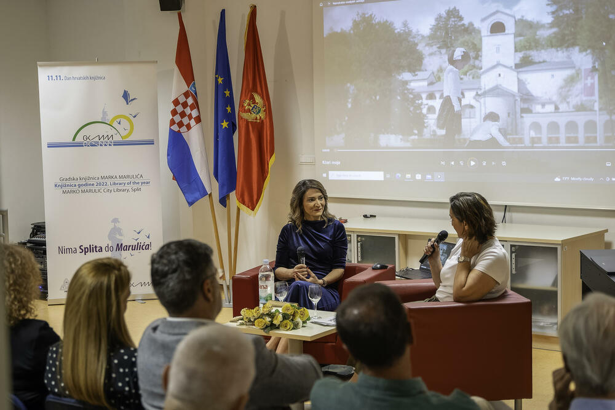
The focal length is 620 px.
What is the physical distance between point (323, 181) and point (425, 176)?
1038mm

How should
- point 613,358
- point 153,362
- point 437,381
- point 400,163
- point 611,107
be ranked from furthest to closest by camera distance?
point 400,163 → point 611,107 → point 437,381 → point 153,362 → point 613,358

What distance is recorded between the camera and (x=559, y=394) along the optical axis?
61.8 inches

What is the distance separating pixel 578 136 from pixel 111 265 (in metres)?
3.81

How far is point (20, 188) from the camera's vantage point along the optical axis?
654 centimetres

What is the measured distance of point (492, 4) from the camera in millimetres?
4902

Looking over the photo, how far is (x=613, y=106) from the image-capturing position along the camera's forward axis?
4.50 m

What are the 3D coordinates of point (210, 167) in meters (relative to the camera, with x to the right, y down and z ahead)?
(-1.00, -0.38, 6.37)

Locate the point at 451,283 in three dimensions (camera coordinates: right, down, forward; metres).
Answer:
(0.80, 0.44, 3.46)

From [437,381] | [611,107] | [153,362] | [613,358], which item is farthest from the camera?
[611,107]

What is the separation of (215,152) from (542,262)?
3.09 meters

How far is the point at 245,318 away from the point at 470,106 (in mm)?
2732

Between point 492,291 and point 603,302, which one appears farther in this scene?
point 492,291

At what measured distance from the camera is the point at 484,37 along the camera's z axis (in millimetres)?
4969

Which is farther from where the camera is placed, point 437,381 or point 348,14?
point 348,14

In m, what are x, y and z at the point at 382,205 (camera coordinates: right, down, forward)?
(0.68, 0.01, 5.67)

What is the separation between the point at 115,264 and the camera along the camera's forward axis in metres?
2.04

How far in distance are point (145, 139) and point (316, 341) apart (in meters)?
2.90

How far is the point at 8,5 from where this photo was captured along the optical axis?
6.35 m

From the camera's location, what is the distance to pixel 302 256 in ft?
13.6

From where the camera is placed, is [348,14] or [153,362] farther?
[348,14]

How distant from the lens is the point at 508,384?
3201mm

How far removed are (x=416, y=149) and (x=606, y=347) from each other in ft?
13.4
